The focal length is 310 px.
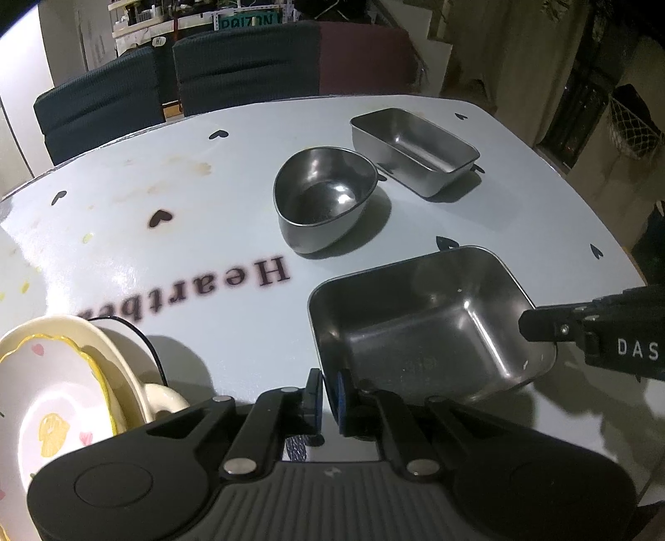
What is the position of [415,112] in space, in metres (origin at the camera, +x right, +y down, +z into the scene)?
(0.136, -0.314, 0.427)

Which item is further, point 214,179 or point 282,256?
point 214,179

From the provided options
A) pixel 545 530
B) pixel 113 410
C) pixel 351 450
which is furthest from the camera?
pixel 351 450

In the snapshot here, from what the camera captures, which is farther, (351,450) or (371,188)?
(371,188)

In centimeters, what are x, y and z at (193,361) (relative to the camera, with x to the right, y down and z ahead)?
(-9.5, 3.8, 19.4)

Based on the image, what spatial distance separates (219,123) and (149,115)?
1.464ft

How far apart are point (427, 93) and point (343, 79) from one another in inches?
30.60

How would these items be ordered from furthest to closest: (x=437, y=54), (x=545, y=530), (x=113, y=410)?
(x=437, y=54), (x=113, y=410), (x=545, y=530)

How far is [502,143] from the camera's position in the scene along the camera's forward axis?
0.414m

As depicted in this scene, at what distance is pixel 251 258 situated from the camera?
242 mm

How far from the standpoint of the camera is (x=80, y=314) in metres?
0.202

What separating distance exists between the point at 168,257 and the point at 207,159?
152 millimetres

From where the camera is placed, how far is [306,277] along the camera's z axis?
23.7 cm

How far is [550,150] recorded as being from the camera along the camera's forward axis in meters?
1.745

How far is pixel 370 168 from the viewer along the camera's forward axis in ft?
0.832

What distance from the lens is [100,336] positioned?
0.135 meters

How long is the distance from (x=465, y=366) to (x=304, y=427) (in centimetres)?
14.6

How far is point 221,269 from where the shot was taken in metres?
0.235

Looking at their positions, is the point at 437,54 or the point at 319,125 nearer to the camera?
the point at 319,125

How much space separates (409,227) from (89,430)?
1.025ft

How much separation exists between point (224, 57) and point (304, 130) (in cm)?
46.9

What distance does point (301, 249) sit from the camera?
0.240 meters

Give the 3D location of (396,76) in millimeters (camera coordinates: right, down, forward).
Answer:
(387, -1395, 1499)
